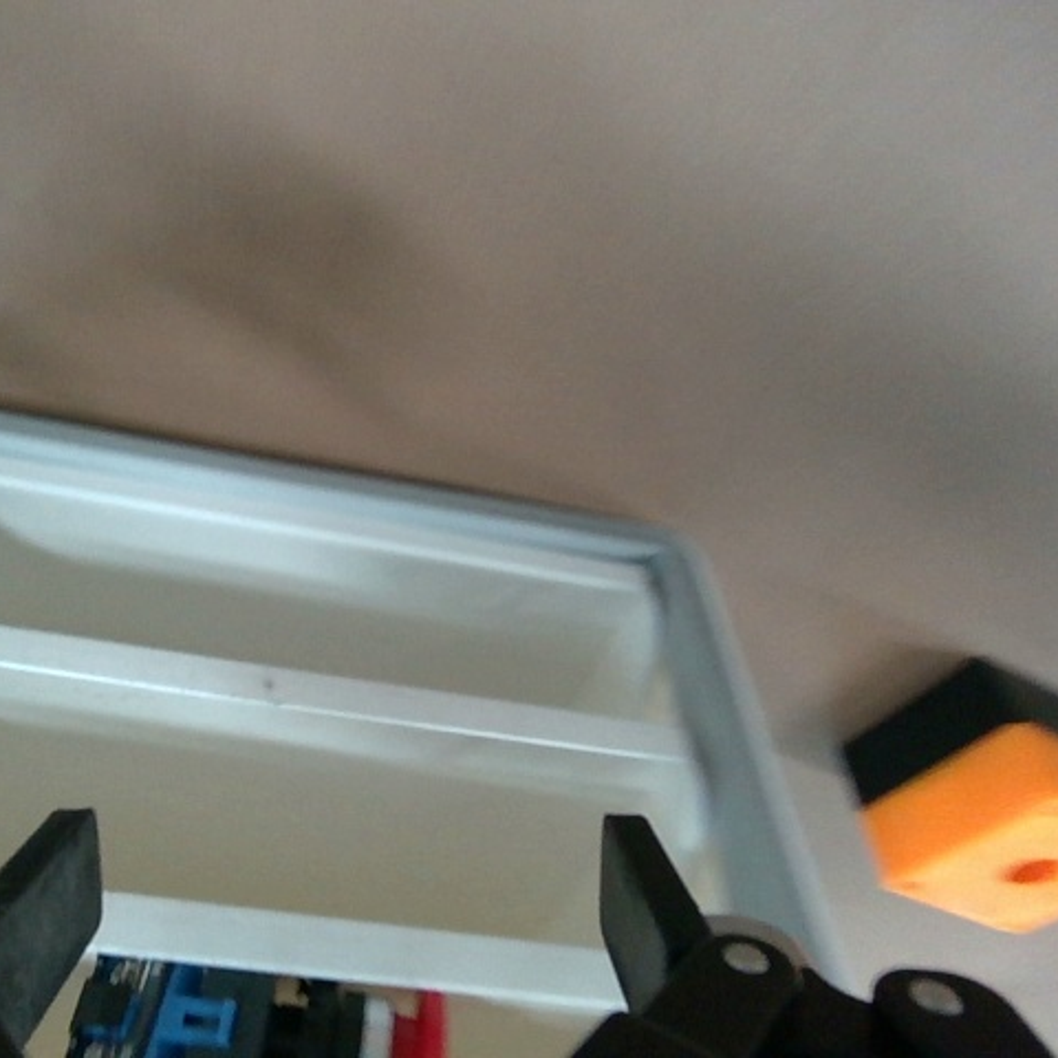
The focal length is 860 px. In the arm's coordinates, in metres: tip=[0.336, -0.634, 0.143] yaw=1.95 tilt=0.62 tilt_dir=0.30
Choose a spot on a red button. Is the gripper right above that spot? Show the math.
Red button: at (430, 1028)
Going straight down, the gripper lands at: (393, 431)
Offset right in the image ≈ 0.016 m
Offset up in the image ≈ -0.045 m
Image right, in the arm's axes = (cos(yaw), sin(yaw)) = (cos(1.95), sin(1.95)) = (-0.370, 0.929)
Image up, in the arm's axes = (-sin(yaw), cos(yaw)) = (-0.929, -0.370)
Move = offset right × image right + offset up × image up = 0.016 × (-0.370, 0.929) + (-0.045) × (-0.929, -0.370) = (0.036, 0.032) m
Goal = tip + move = (0.336, -0.634) + (0.036, 0.032) = (0.372, -0.602) m
Distance to move = √(0.036² + 0.032²) = 0.048 m
Lined up (within 0.02 m)? 0.048 ≥ 0.02, so no
